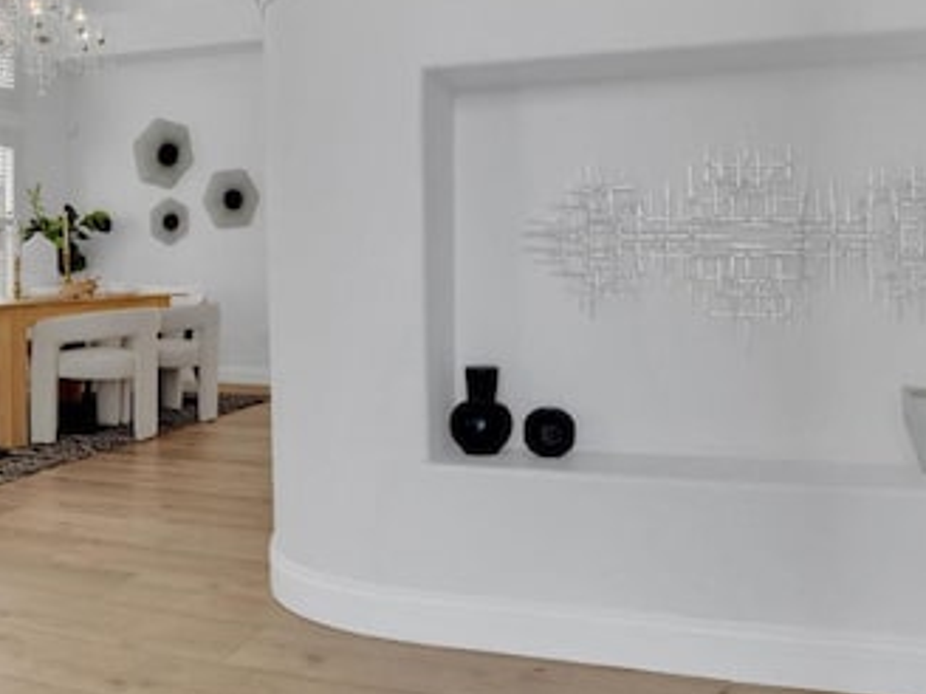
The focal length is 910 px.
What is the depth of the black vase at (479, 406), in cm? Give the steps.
Endpoints: (480, 365), (480, 456)
Actual size ≈ 24.2 cm
Size in pixels = 456 - 365 = 91 px
Depth = focal length × actual size / size in pixels = 910 × 24.2 / 91 = 242.0 cm
